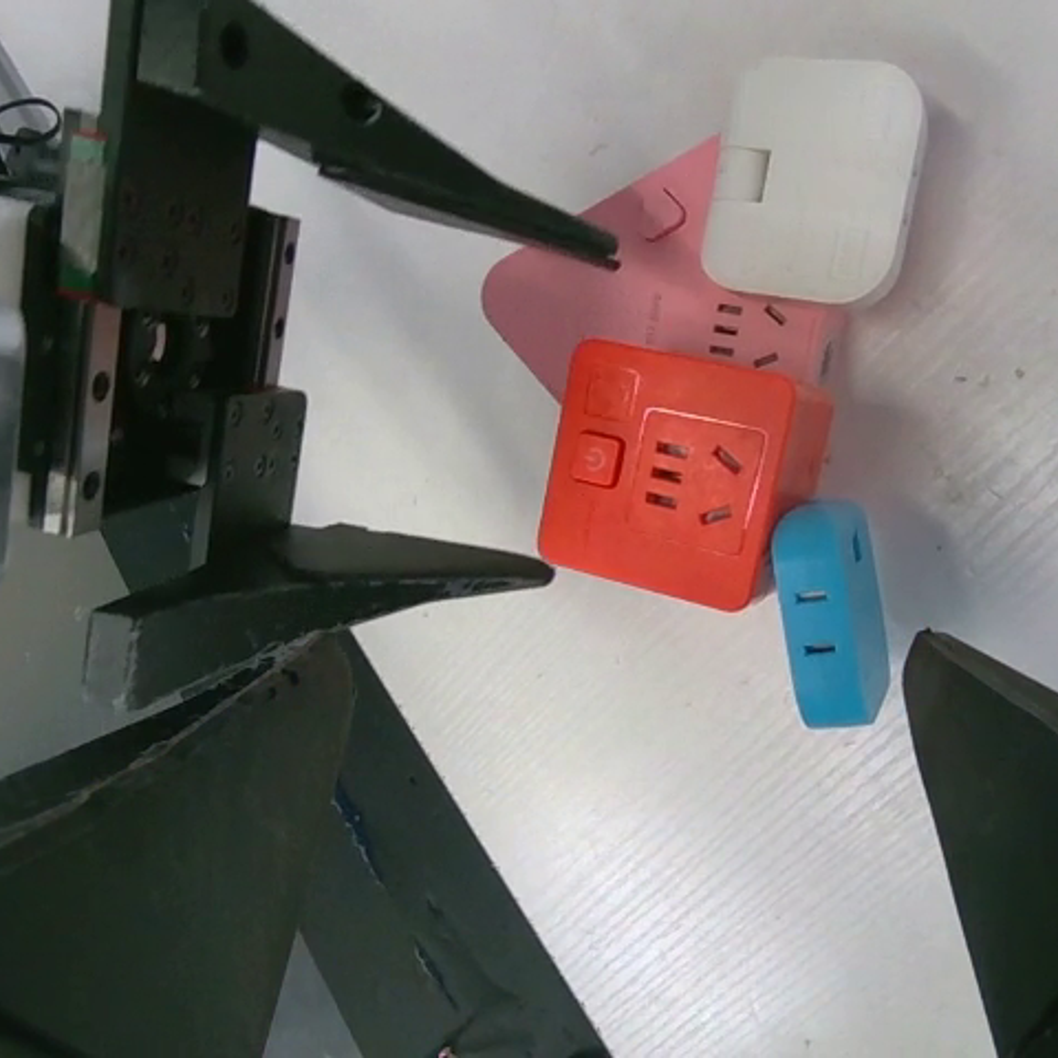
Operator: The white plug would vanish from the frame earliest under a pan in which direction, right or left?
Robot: left
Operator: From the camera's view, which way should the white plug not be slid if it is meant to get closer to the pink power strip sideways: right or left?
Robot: right
